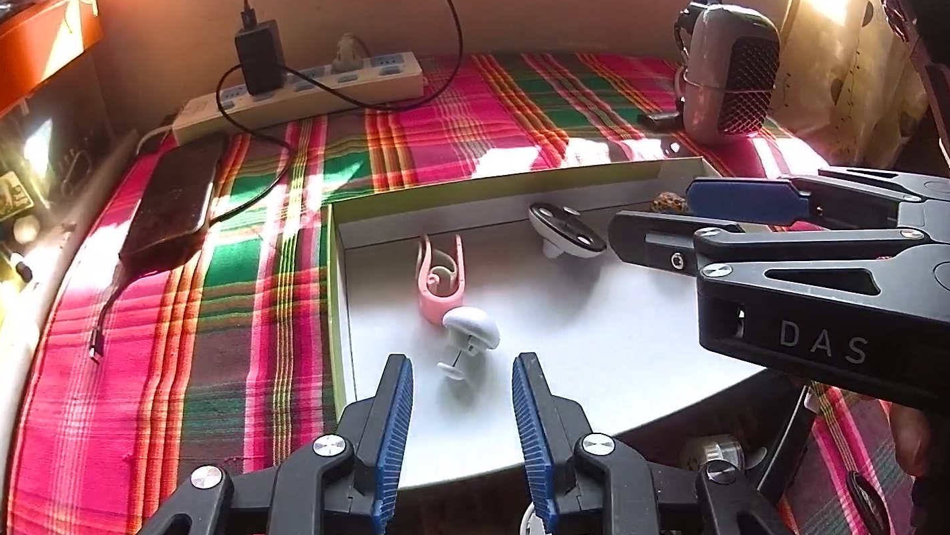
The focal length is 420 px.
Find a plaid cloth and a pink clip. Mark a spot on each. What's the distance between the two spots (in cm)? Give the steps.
Plaid cloth: at (216, 369), depth ≈ 17.7 cm
Pink clip: at (440, 274), depth ≈ 20.1 cm
Offset across the image ≈ 12.2 cm
Depth offset = 20.1 − 17.7 = 2.4 cm
Total distance = √(offset across the image² + depth offset²) = √(12.2² + 2.4²) = 12.4 cm
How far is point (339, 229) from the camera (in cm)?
21.7
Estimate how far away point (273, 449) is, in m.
0.151
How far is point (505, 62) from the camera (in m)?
0.446
